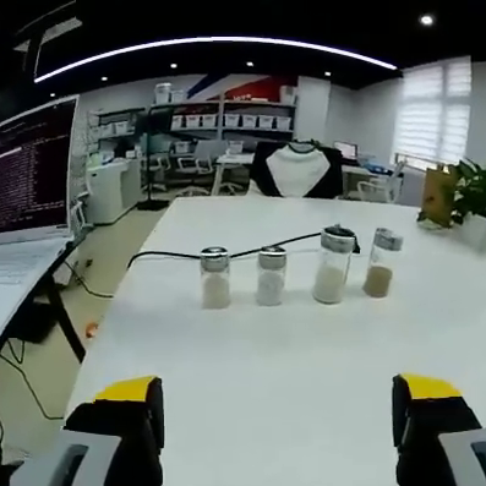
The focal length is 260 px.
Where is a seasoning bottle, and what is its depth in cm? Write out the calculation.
Position in the image: (216, 287)
Edges: (215, 247), (215, 309)
Apparent size = 309 − 247 = 62 px
True size ≈ 9.7 cm
Depth = focal length × true size / apparent size = 260 × 9.7 / 62 = 40.7 cm
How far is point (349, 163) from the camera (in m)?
3.137
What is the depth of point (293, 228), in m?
0.765
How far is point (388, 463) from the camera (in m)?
0.186
